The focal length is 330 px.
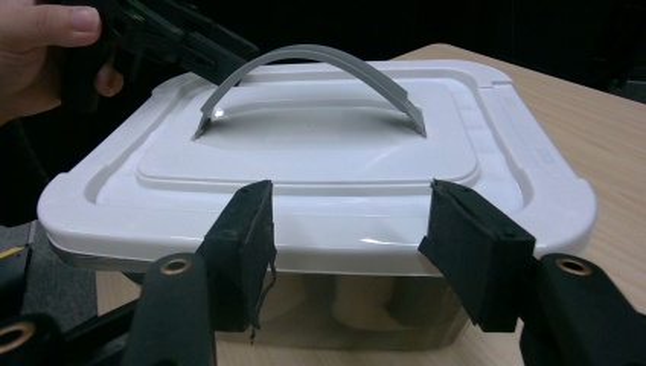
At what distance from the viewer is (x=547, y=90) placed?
0.44 metres

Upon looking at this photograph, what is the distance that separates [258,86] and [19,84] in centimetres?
16.2

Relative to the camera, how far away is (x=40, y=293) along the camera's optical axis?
3.466 feet

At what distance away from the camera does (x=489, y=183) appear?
164 mm

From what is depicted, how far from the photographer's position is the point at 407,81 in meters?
0.26

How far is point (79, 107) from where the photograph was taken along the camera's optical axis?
260mm

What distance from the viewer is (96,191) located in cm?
17.3

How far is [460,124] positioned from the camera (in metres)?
0.20

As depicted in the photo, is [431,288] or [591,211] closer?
[591,211]

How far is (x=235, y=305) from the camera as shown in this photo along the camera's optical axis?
7.1 cm

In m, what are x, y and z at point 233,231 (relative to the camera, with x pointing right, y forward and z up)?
(-0.019, 0.073, -0.011)

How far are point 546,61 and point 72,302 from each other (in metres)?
2.05

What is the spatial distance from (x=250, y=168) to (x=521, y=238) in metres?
0.14

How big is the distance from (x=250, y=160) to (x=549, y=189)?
0.483 feet

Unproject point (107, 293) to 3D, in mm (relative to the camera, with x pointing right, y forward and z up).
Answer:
(-183, 280, -95)

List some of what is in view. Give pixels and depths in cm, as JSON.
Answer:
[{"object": "glossy white lid", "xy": [320, 163], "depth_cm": 18.3}]

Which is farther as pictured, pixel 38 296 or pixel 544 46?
pixel 544 46

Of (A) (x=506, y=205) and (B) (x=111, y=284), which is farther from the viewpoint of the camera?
(B) (x=111, y=284)
